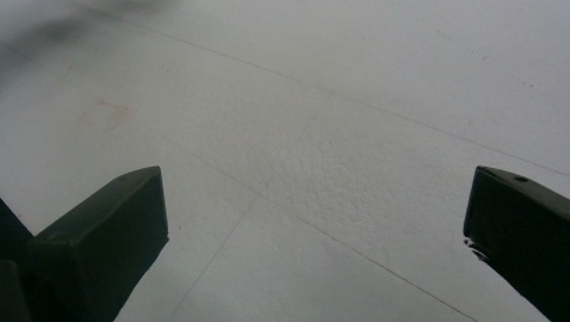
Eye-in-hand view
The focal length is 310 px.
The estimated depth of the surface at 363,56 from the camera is 9.3in.
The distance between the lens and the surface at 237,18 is 11.6in.
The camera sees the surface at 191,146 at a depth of 9.0in.
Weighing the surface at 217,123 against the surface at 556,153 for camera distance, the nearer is the surface at 556,153.
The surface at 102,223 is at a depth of 2.4in.
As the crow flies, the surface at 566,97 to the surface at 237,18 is 10.4in.
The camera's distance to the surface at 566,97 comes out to 7.3in.
